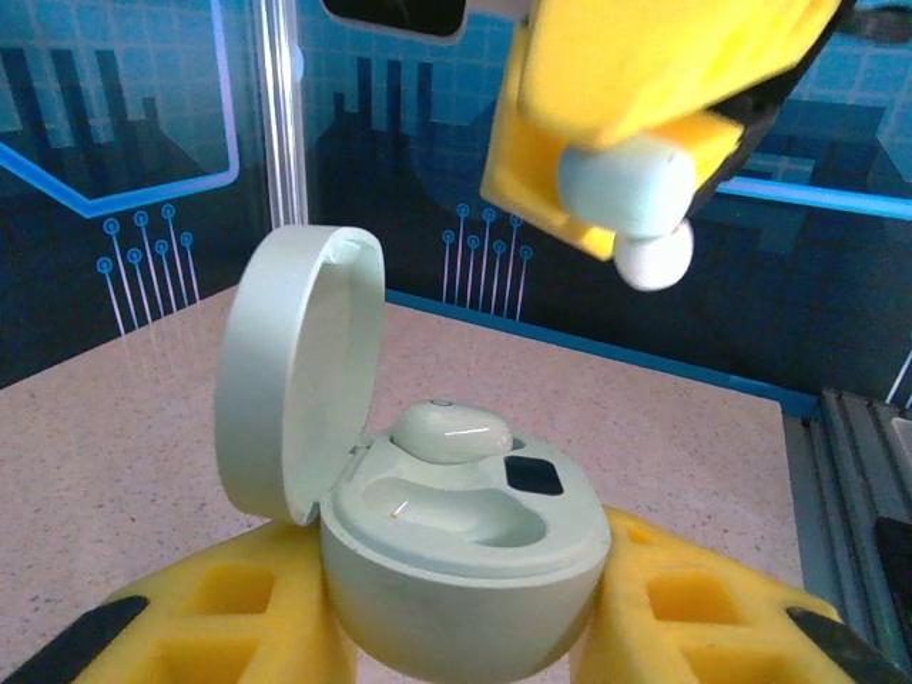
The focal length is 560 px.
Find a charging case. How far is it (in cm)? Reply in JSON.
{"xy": [463, 563], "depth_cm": 5.8}
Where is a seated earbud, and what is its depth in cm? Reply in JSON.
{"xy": [445, 433], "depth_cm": 9.1}
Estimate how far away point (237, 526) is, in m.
0.40
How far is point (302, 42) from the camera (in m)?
0.71
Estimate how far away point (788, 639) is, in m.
0.06
